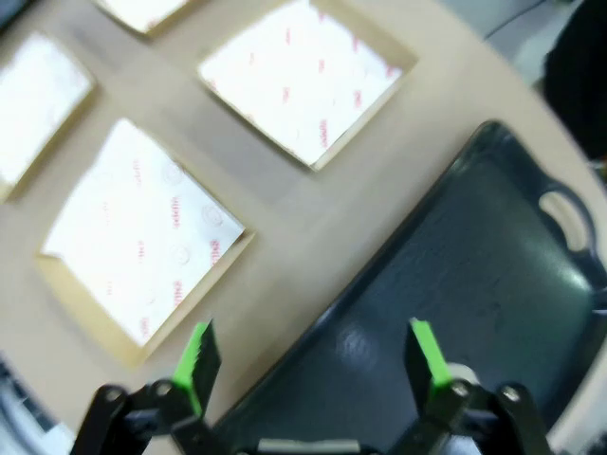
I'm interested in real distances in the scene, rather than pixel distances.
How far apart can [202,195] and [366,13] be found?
0.237 meters

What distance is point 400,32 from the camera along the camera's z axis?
0.950 ft

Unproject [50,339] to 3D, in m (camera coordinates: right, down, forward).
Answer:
(-0.227, 0.092, 0.234)

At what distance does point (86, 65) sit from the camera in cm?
25.5

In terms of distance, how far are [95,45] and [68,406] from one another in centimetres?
34.4

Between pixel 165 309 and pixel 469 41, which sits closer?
pixel 165 309

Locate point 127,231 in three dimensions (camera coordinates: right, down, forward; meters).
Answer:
(-0.142, -0.003, 0.246)

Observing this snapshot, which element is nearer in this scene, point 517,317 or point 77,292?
point 77,292

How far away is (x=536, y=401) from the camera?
279mm

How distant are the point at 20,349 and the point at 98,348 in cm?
9.6

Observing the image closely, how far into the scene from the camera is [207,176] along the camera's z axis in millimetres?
259

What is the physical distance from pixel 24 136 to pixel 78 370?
226mm

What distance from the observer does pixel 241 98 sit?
0.873ft

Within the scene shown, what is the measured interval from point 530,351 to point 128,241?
381 mm

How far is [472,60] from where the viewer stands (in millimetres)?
296

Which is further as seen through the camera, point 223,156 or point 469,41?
point 469,41

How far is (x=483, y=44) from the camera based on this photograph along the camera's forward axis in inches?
11.82

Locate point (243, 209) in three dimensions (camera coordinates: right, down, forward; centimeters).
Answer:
(-5.0, -2.0, 26.1)

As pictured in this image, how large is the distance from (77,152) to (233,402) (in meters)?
0.251

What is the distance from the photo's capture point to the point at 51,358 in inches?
9.15

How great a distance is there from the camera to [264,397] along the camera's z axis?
247 millimetres
